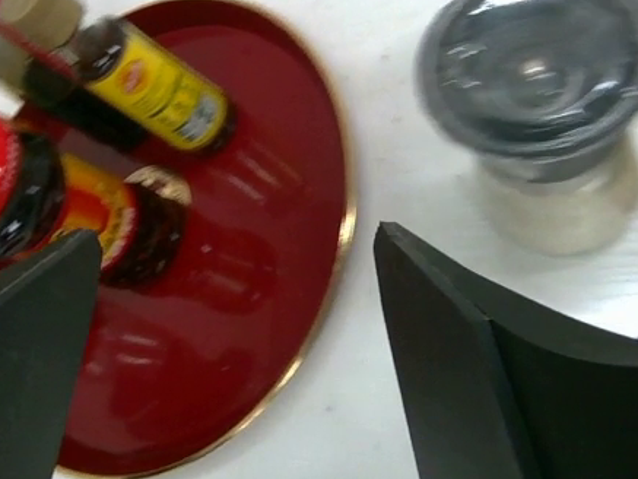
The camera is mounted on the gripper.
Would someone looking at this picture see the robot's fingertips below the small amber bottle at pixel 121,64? Yes.
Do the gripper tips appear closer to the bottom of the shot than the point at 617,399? No.
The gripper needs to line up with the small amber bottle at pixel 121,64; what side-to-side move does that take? Left by 60 millimeters.
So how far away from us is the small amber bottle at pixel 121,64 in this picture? Approx. 282 millimeters.
